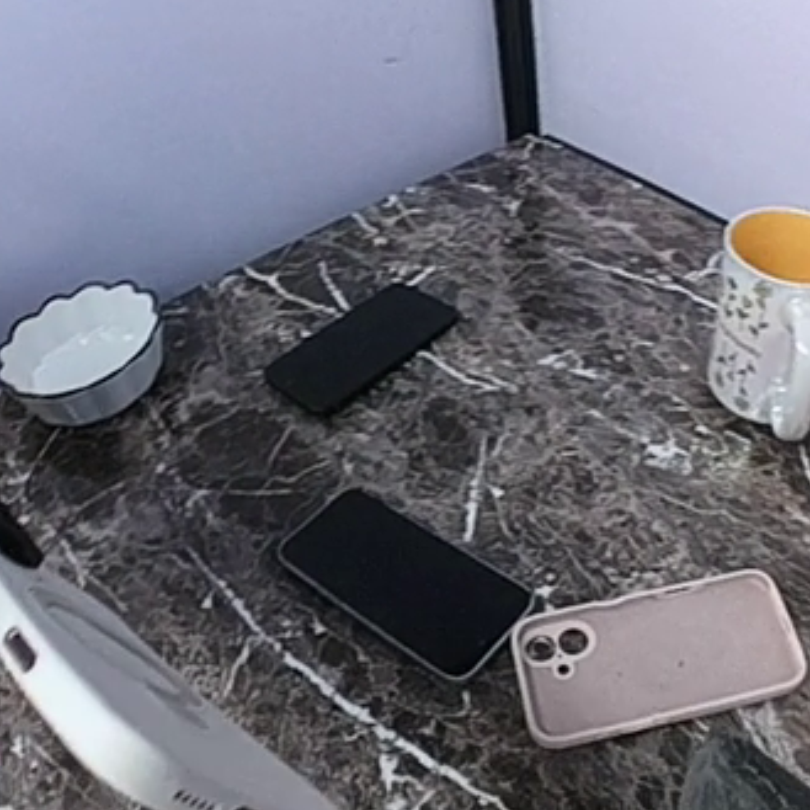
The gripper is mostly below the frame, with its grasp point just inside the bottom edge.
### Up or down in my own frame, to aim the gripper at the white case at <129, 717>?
down

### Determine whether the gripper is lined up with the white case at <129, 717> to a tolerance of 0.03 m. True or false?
False

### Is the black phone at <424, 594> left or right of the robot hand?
right

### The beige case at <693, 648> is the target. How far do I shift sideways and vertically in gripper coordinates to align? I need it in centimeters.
right by 18.7 / down by 21.6

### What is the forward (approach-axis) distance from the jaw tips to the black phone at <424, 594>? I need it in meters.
0.296

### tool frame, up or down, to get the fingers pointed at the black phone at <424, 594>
down

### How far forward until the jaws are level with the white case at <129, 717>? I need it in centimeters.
4.6

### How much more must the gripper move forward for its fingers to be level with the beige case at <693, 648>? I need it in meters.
0.238

